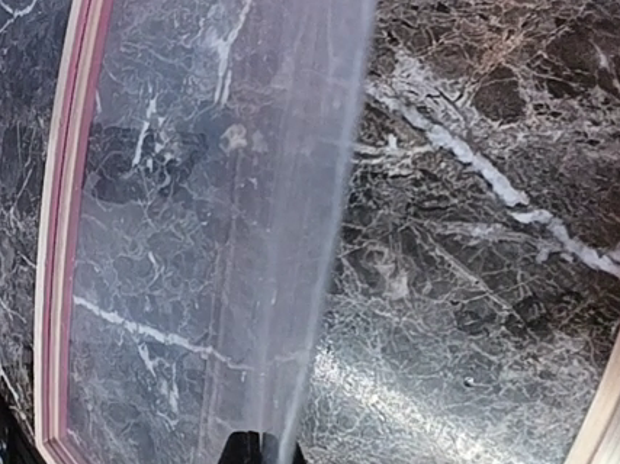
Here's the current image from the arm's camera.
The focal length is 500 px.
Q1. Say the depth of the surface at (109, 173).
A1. 270 mm.

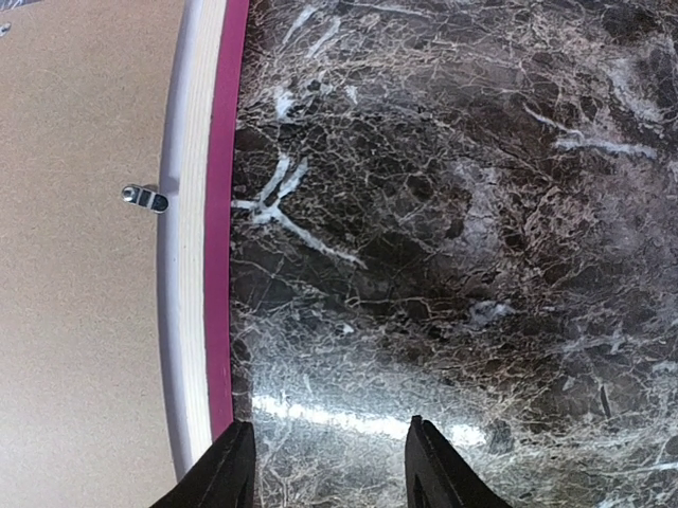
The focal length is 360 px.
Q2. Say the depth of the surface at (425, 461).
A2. 78 mm.

